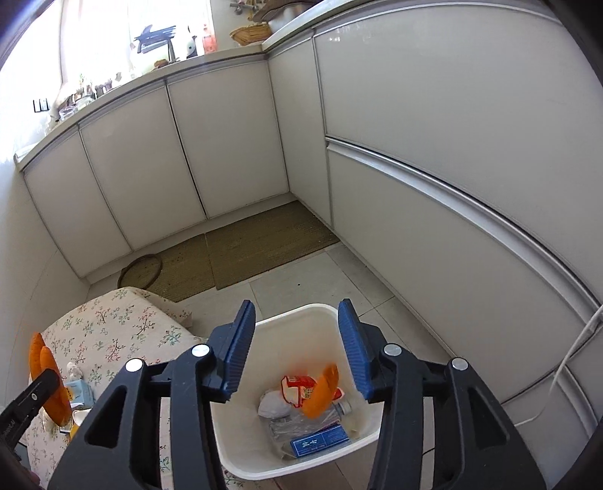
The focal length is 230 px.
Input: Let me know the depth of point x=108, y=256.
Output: Close to 0.829m.
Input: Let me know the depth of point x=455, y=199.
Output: Close to 0.296m.
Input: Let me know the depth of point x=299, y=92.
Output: Close to 0.603m.
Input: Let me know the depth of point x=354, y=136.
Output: Close to 0.470m.
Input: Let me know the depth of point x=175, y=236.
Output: Close to 0.966m.
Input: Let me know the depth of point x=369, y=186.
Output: Close to 0.501m.
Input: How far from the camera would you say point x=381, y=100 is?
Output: Around 0.345m.
